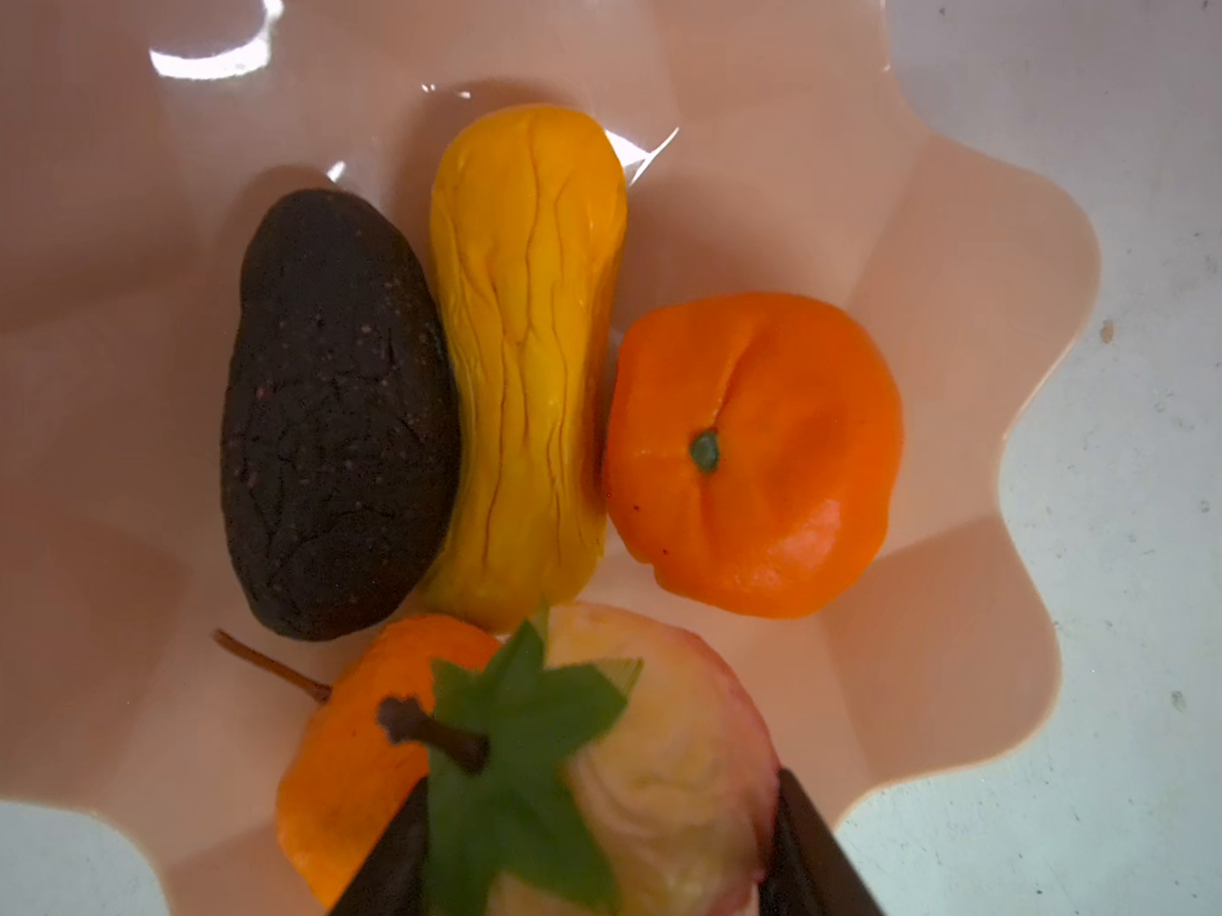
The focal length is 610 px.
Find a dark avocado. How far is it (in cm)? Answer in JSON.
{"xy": [343, 421], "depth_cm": 12.5}
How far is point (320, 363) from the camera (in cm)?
12.5
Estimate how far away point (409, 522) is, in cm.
13.2
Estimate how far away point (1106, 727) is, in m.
0.230
